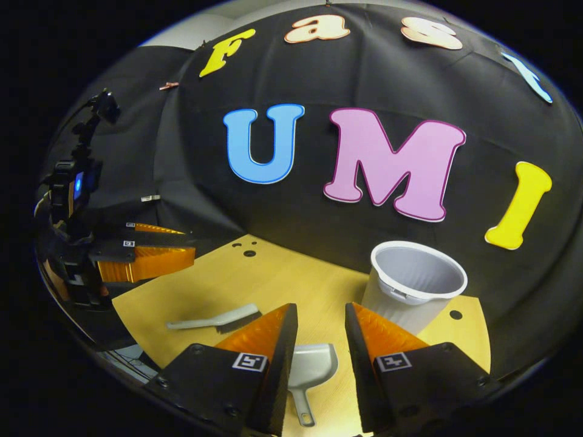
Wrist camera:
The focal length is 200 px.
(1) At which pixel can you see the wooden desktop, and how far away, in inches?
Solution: (295, 279), 24.7 inches
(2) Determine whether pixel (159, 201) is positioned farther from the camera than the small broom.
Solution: yes
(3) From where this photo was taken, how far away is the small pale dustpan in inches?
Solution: 11.9 inches
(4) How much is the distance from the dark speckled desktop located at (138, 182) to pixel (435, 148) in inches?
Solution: I don't see the dark speckled desktop anywhere in the frame.
